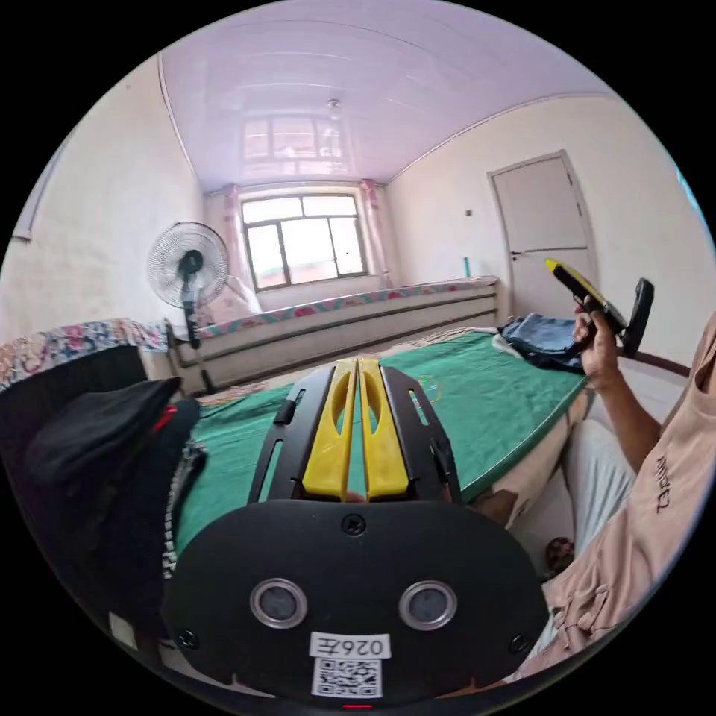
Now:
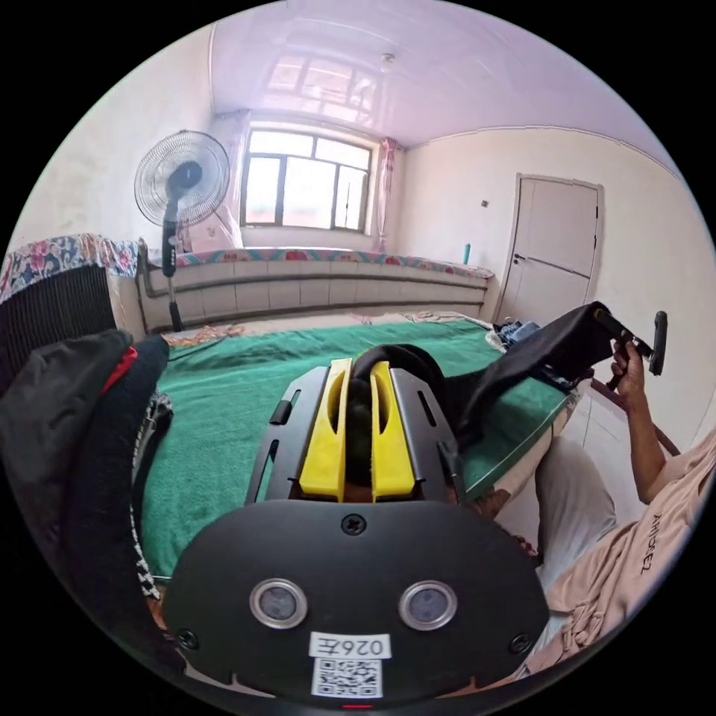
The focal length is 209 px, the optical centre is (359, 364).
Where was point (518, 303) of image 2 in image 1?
[529, 298]
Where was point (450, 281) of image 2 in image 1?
[456, 298]
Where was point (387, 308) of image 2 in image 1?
[397, 340]
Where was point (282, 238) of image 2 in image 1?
[295, 296]
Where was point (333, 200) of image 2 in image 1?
[333, 250]
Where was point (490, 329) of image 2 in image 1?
[495, 333]
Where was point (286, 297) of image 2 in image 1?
[304, 350]
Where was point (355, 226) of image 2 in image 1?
[359, 269]
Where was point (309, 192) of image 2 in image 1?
[309, 249]
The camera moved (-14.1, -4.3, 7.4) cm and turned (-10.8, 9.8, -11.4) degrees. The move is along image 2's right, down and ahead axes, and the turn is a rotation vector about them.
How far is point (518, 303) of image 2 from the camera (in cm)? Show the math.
Same point in image 1: (529, 298)
Lens distortion: too large to triangulate
Estimated depth ≈ 260.1 cm
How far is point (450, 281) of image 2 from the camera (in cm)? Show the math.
Same point in image 1: (456, 298)
Lens distortion: too large to triangulate
Estimated depth ≈ 256.8 cm
